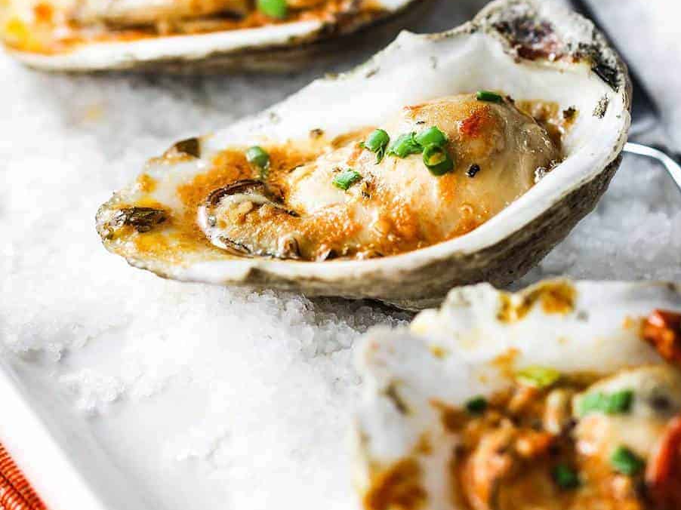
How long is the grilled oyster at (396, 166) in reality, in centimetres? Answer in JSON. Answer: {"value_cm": 9.8}
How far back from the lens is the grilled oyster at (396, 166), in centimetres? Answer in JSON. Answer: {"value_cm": 33.9}
